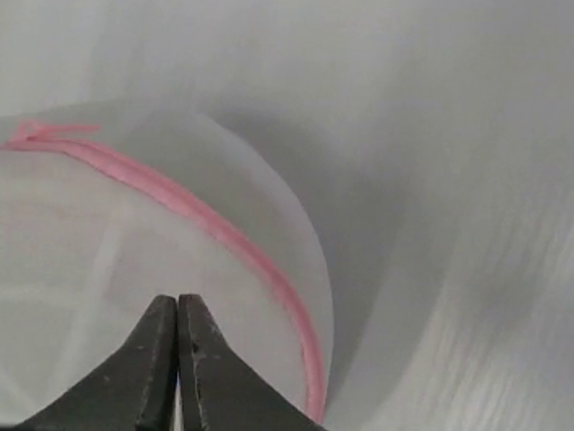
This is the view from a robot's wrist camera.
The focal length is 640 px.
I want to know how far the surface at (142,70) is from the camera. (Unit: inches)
Maybe 11.8 in.
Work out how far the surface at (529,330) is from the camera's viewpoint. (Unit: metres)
I'd say 0.203 m.
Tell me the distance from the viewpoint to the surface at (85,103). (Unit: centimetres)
I'd estimate 31.7 cm.
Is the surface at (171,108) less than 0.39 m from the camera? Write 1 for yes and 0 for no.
1
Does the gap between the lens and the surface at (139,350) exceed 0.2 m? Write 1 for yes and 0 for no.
0
